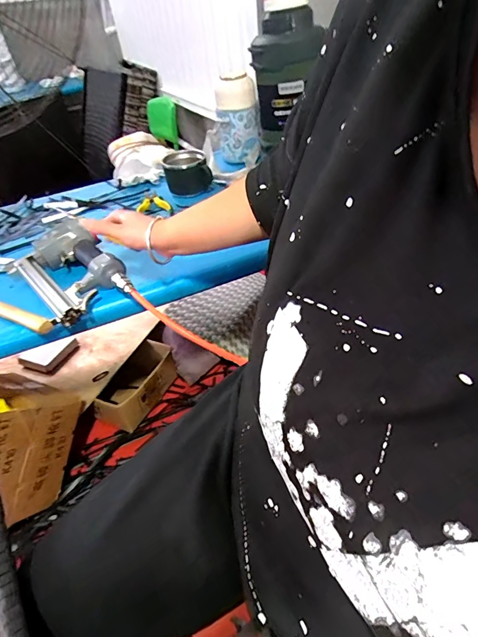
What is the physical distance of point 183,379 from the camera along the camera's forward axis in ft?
3.661

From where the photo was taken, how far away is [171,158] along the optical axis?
90.9 cm

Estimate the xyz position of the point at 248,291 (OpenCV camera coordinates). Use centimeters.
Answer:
(3.3, -8.7, 119.6)

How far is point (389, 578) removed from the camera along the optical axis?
161 mm

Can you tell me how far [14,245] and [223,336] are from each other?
0.566 meters

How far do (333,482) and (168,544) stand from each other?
206 mm

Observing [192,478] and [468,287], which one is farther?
[192,478]

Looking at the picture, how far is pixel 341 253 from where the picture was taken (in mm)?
205

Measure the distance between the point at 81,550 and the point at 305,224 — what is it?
317 mm

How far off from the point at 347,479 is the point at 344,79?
218mm

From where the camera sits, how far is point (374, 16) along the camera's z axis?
18.7 centimetres

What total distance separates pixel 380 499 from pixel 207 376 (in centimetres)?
95.3

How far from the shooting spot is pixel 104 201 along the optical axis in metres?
0.946

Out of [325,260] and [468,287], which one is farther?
[325,260]

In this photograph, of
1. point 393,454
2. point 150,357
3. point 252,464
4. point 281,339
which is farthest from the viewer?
point 150,357

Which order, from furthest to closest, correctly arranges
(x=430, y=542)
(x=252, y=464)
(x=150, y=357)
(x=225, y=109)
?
(x=150, y=357), (x=225, y=109), (x=252, y=464), (x=430, y=542)

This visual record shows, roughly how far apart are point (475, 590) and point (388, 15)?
0.840 feet

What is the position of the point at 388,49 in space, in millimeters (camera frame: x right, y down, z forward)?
(72, -129, 176)

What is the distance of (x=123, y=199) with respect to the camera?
3.085 ft

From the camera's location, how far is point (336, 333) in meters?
0.201

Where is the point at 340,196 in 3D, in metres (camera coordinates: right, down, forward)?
(0.056, -0.068, 0.203)

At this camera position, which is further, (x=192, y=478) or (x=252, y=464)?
(x=192, y=478)

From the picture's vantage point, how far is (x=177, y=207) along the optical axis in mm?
870
